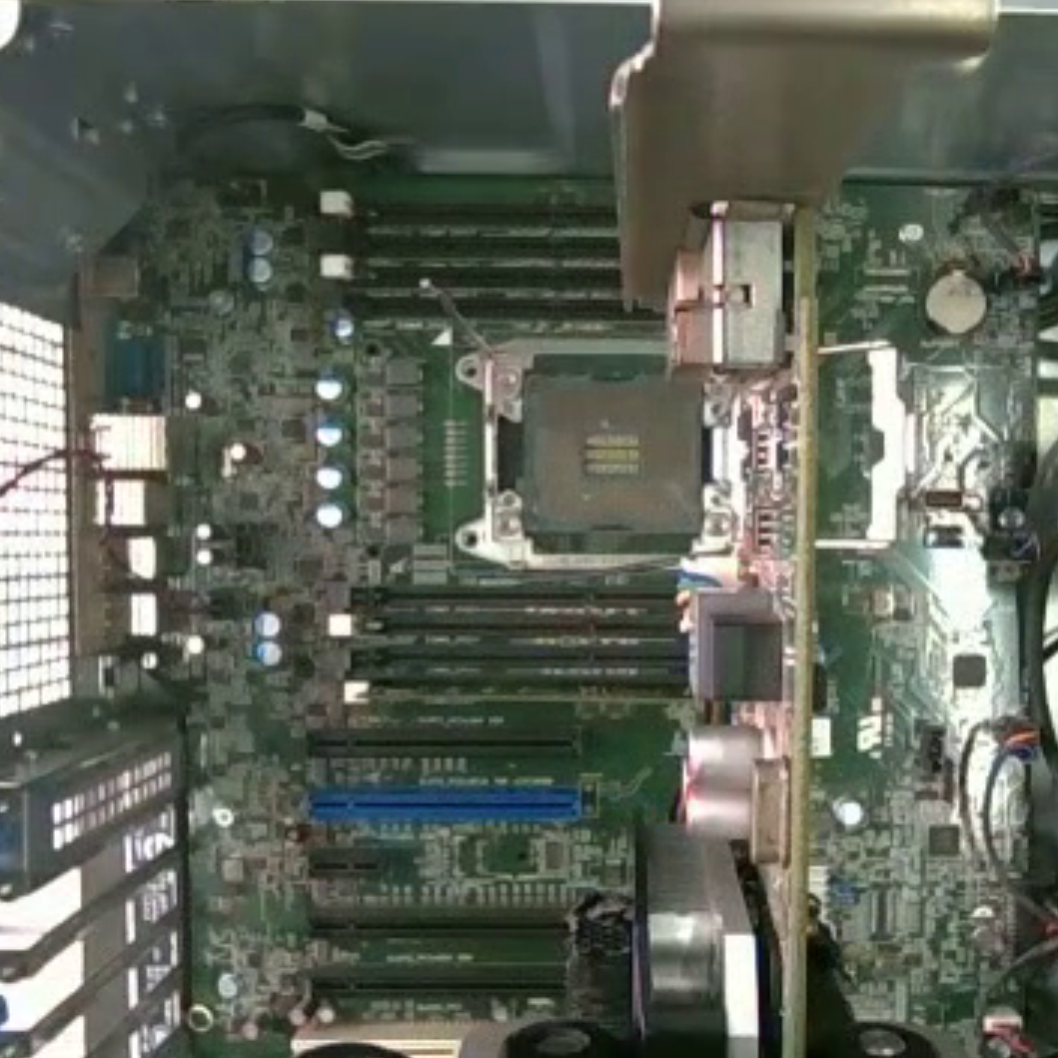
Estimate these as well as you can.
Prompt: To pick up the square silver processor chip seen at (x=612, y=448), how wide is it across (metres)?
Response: ~0.059m

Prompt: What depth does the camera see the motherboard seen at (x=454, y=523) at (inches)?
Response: ~15.4in

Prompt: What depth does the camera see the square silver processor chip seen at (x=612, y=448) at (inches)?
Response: ~15.4in

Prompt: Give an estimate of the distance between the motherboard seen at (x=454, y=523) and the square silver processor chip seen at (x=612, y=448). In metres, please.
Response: ~0.058m

